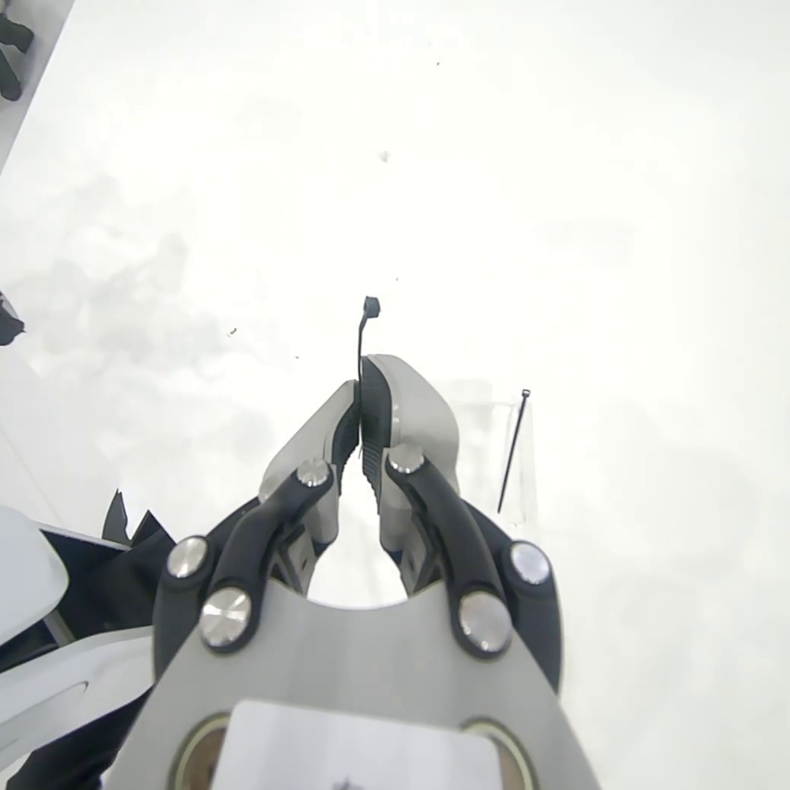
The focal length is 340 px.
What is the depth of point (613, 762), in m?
0.212
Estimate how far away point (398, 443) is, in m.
0.098
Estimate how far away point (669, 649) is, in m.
0.207
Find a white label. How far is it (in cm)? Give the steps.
Position in the image: (283, 754)
Opposite edges: (221, 753), (496, 753)
Span in pixels = 496 - 221 = 275 px
Actual span ~ 3.6 cm
Distance from the camera = focal length * actual span / span in pixels = 340 * 3.6 / 275 = 4.5 cm
